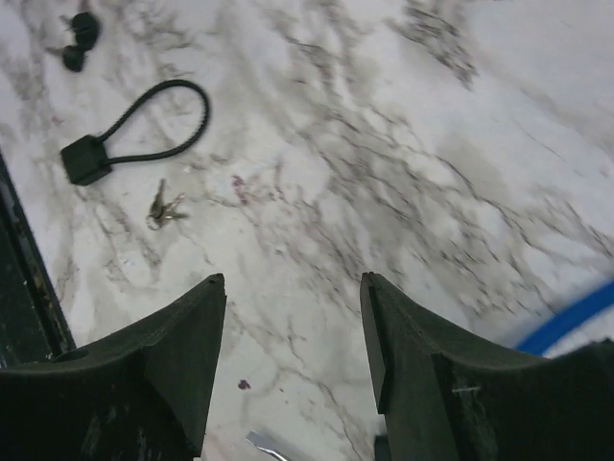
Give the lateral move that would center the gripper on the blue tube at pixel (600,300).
The lateral move that lines the hand up with the blue tube at pixel (600,300) is 0.163 m right.
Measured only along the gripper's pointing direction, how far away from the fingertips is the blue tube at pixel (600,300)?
To be level with the blue tube at pixel (600,300), the gripper must still advance 0.020 m.
